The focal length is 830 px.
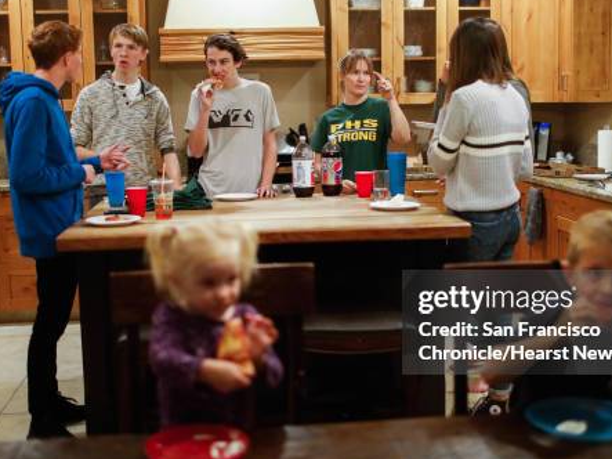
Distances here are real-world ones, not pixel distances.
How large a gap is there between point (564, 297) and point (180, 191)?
5.75ft

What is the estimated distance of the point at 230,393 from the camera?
1218 millimetres

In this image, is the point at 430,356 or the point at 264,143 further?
the point at 264,143

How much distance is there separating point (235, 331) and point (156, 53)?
174 inches

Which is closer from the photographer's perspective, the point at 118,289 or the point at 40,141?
the point at 118,289

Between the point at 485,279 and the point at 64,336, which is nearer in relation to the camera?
the point at 485,279

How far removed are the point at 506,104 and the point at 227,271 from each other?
169 cm

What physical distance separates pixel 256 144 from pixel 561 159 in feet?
8.04

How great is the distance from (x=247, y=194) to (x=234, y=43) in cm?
60

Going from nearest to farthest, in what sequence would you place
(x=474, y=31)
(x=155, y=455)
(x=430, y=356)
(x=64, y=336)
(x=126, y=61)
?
(x=155, y=455)
(x=430, y=356)
(x=474, y=31)
(x=126, y=61)
(x=64, y=336)

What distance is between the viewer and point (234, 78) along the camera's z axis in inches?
135

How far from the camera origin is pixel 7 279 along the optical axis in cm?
475

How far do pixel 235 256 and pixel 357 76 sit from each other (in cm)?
233

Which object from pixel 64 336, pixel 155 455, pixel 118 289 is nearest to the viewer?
pixel 155 455

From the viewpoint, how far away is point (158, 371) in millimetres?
1209

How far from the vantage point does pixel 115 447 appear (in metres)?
1.18

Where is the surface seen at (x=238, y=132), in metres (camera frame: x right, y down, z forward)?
(-0.28, -0.41, 3.47)

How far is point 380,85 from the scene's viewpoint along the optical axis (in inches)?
130

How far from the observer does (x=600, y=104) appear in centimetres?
509

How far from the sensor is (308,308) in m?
1.47

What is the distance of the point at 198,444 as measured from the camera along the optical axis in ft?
3.76

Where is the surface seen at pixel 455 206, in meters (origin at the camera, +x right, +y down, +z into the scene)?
(0.49, -0.08, 2.73)

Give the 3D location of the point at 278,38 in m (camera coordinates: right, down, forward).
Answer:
(-0.16, -1.12, 4.88)
